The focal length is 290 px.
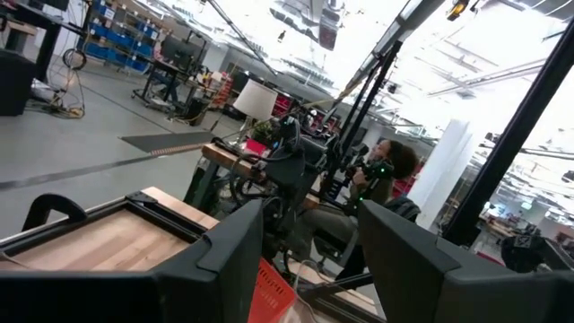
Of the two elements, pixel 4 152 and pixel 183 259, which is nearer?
pixel 183 259

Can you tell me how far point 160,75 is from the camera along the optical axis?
18.805ft

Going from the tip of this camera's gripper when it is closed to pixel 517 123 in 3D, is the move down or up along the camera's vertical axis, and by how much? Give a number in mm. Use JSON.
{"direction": "up", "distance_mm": 105}

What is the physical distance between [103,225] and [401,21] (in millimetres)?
2483

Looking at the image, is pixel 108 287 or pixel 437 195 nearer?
pixel 108 287

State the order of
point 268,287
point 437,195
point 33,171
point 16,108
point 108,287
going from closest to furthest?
point 108,287 < point 268,287 < point 33,171 < point 16,108 < point 437,195

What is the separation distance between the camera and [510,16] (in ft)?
8.93

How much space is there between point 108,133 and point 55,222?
381.3cm

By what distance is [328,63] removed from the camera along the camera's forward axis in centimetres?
527.1

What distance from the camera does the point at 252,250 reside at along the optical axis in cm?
8.7

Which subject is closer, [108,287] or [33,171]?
[108,287]

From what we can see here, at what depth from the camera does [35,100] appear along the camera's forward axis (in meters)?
3.69

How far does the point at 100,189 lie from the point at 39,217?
2318 mm

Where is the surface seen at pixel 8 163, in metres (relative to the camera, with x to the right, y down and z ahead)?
(-2.260, 0.002, 2.316)

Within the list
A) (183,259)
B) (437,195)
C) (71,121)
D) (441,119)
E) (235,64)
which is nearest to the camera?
(183,259)

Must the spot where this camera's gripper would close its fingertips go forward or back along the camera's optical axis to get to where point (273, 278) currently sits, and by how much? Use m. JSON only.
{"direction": "forward", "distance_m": 0.402}

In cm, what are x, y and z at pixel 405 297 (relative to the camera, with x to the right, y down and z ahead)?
(3.0, 3.4, 7.3)

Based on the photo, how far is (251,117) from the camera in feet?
6.59

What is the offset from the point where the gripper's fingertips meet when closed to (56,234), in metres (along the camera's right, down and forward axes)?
(-0.447, 0.114, 0.429)

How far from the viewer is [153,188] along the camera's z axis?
0.90m

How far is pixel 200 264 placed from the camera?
0.199ft

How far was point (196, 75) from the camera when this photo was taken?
5598 mm

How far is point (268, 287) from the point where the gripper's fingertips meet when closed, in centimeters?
45.0

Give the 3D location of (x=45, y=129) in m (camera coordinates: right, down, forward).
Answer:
(-2.642, -0.368, 3.112)

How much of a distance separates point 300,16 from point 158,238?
16.944ft

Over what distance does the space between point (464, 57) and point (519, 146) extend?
389.3 cm

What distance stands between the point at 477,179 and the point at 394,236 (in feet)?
2.30
